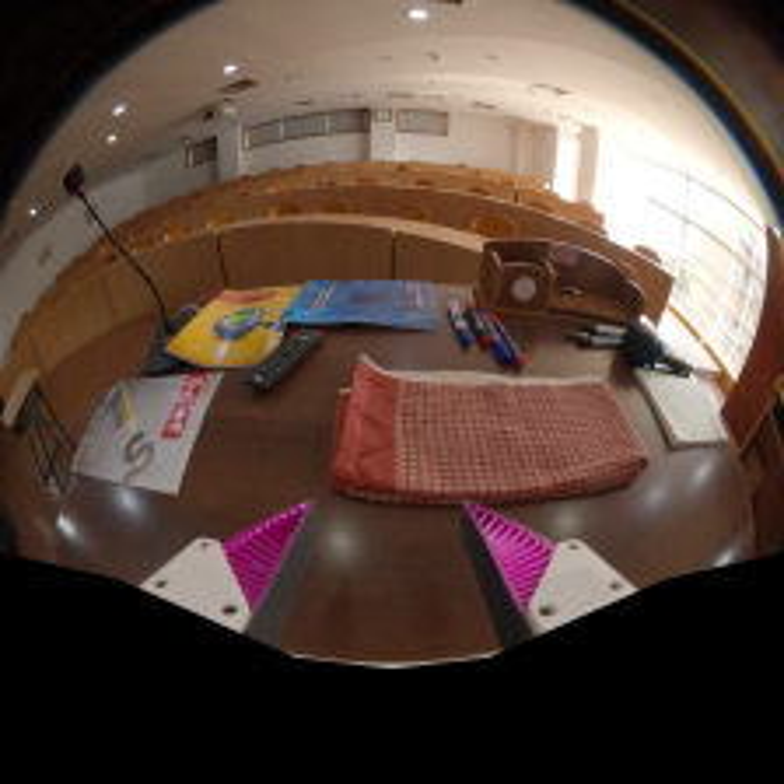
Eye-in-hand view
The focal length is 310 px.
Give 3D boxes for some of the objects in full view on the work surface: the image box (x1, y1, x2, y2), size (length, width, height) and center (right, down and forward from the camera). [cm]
red checkered cloth: [329, 357, 648, 504], [37.1, 17.7, 3.8], [12.9, 3.9, 33.0] cm

